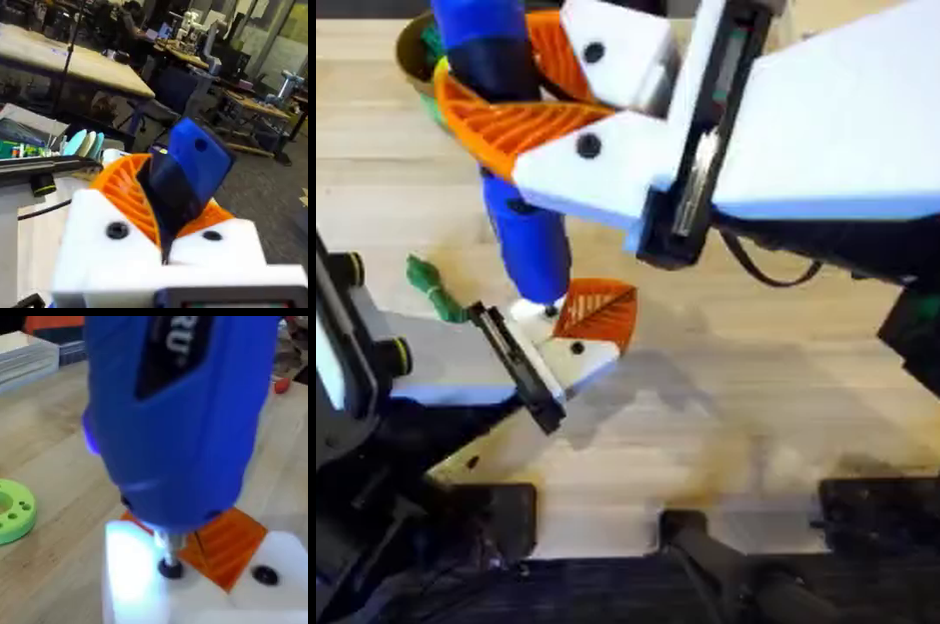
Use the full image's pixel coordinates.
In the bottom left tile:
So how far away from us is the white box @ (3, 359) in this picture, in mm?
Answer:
609
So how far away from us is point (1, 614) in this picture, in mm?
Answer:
285
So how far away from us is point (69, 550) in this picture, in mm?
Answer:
358
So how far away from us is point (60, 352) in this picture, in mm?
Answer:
731
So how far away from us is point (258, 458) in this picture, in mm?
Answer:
585
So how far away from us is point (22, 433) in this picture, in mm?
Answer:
516
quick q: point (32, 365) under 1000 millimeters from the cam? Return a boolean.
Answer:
True
